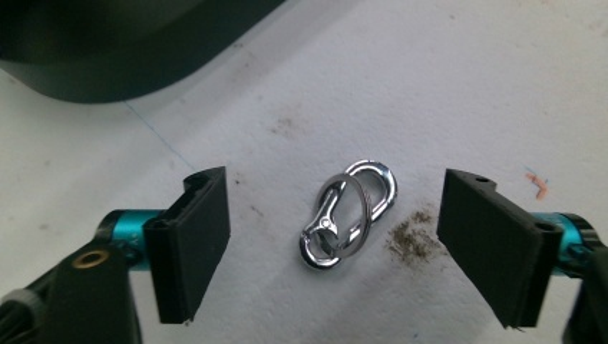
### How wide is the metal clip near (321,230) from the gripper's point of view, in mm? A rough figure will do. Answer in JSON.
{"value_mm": 24}

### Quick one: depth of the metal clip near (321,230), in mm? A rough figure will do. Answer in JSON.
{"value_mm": 118}

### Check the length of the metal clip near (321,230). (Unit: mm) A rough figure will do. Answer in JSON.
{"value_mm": 49}

